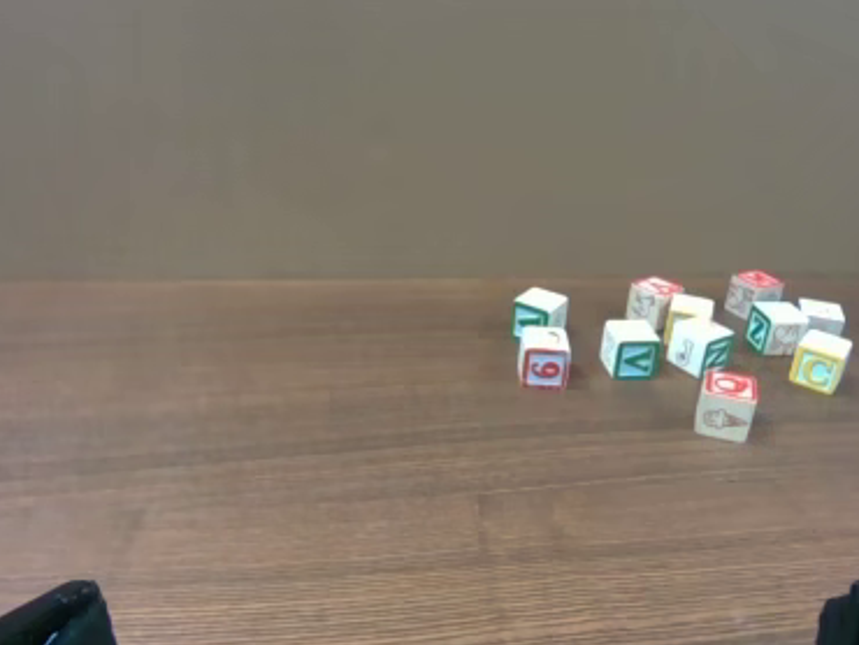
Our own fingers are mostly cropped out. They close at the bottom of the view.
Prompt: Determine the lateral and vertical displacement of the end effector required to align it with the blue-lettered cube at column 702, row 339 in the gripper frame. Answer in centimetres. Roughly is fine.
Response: right 15 / down 14

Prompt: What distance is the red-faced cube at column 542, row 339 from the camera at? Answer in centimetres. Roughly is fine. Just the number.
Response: 49

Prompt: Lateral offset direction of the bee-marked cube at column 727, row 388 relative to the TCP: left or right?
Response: right

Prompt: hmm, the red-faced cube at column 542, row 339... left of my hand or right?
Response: right

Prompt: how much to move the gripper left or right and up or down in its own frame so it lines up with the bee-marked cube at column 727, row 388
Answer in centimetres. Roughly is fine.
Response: right 14 / down 14

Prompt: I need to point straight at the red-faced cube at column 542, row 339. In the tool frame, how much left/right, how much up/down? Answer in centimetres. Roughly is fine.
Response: right 4 / down 13

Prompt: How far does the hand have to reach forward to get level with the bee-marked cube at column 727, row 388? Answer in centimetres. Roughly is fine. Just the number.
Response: 32

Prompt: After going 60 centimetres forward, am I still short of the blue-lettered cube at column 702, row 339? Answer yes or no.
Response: no

